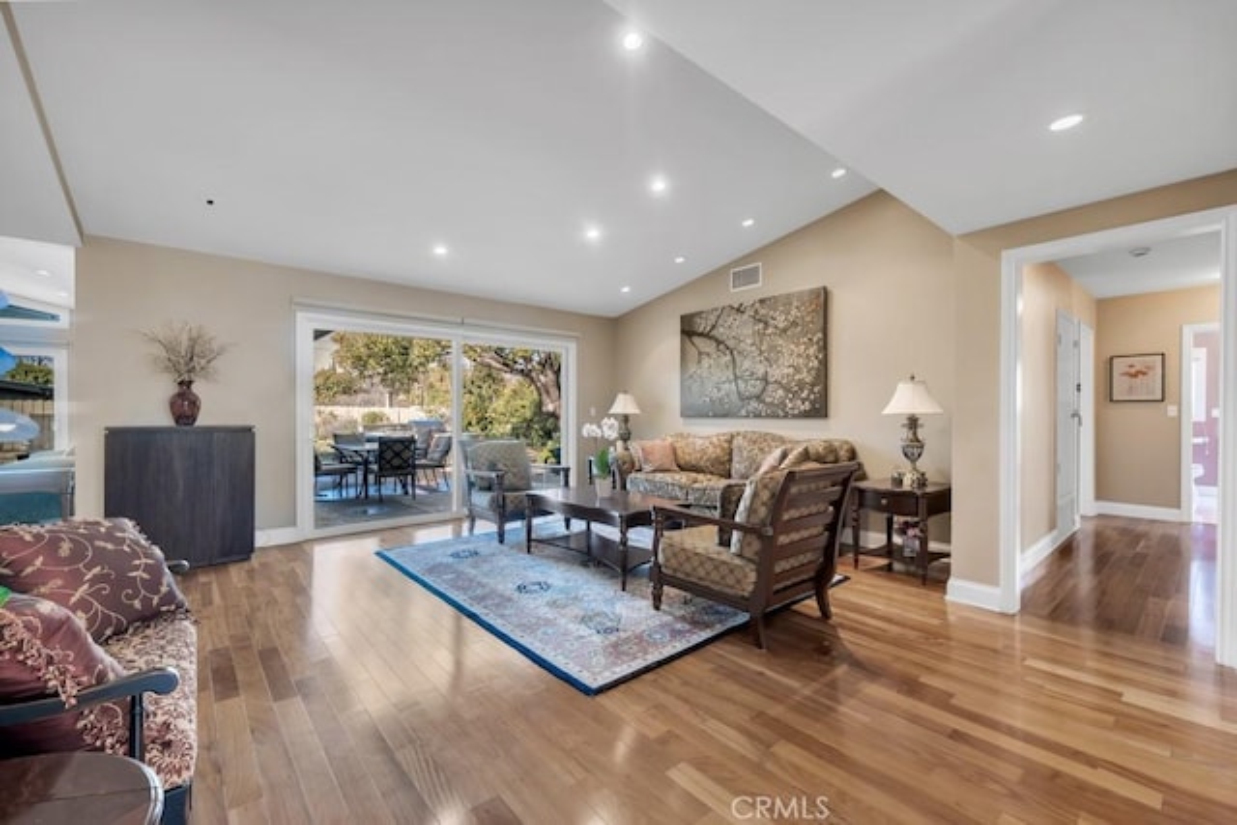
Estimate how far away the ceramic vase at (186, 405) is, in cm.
436.3
